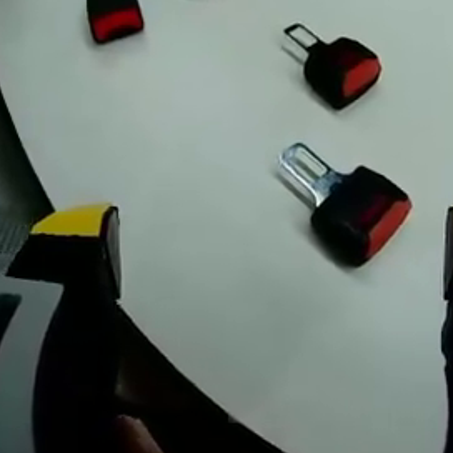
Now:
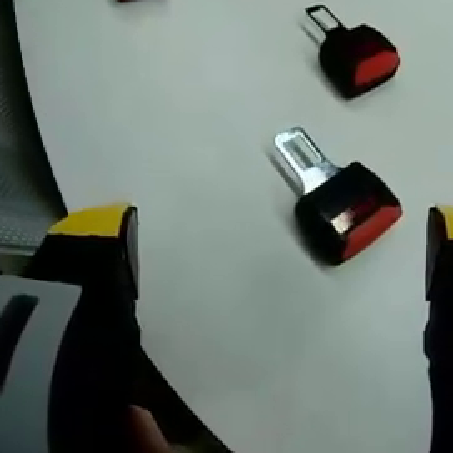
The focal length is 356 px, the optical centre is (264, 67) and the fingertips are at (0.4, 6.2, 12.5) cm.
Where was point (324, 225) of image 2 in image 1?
[342, 231]
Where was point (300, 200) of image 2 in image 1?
[314, 212]
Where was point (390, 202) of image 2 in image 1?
[400, 198]
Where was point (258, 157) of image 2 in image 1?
[266, 178]
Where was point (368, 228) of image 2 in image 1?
[384, 227]
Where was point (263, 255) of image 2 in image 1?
[282, 265]
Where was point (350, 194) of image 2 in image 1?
[361, 197]
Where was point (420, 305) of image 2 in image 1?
[438, 301]
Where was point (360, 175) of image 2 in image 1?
[367, 178]
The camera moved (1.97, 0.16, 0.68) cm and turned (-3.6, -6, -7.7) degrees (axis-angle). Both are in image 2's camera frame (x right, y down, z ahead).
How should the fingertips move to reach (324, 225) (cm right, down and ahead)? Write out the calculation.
In image 1: (342, 231)
Lens distortion: noticeable, but triangulation still works here
Corrected for the turn = (342, 231) rotated by (3.6, 6, 7.7) degrees = (358, 220)
Shift in x = 358 - 324 = 34 px
Pixels from centre = 358 - 264 = 94 px
Depth = (focal length * move right - pixels from centre * move ahead) / shift = (356 * 1.97 - 94 * 0.68) / 34 = (701.32 - 63.92) / 34 = 637.4 / 34 = 18.7 cm
Right of the camera ≈ 3.4 cm
Down from the camera ≈ 9.0 cm
From the fingertips = (right, down, depth) - fingertips = (3.4, 9.0, 18.7) - (0.4, 6.2, 12.5) = (3.0, 2.8, 6.2) cm
Between the fingers? no
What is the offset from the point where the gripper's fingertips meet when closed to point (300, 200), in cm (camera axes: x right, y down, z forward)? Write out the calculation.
In image 1: (314, 212)
Lens distortion: noticeable, but triangulation still works here
Corrected for the turn = (314, 212) rotated by (3.6, 6, 7.7) degrees = (332, 197)
Shift in x = 332 - 300 = 32 px
Pixels from centre = 332 - 264 = 68 px
Depth = (focal length * move right - pixels from centre * move ahead) / shift = (356 * 1.97 - 68 * 0.68) / 32 = (701.32 - 46.24) / 32 = 655.08 / 32 = 20.5 cm
Right of the camera ≈ 2.2 cm
Down from the camera ≈ 8.1 cm
From the fingertips = (right, down, depth) - fingertips = (2.2, 8.1, 20.5) - (0.4, 6.2, 12.5) = (1.8, 1.9, 8.0) cm
Between the fingers? no
